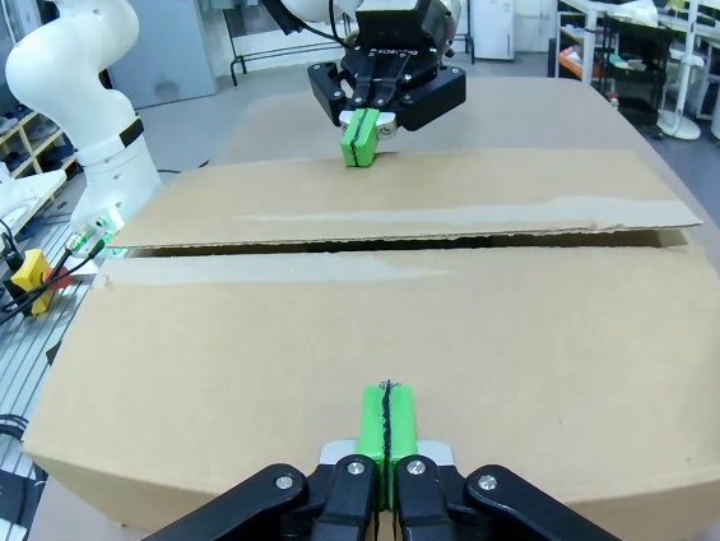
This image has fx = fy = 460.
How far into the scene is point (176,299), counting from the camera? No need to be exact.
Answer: 0.22 m.
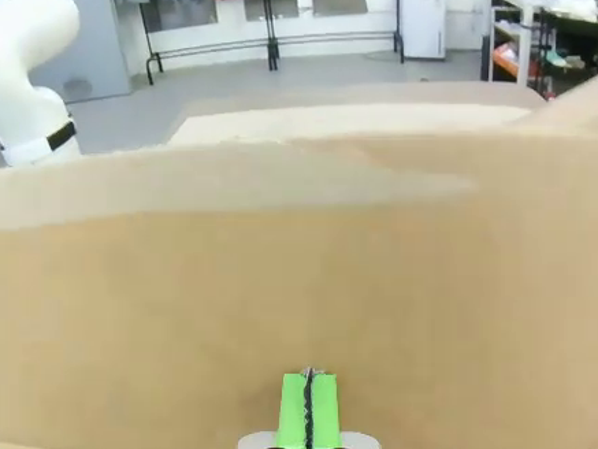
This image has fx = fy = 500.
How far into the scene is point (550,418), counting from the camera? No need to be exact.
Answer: 0.14 m.
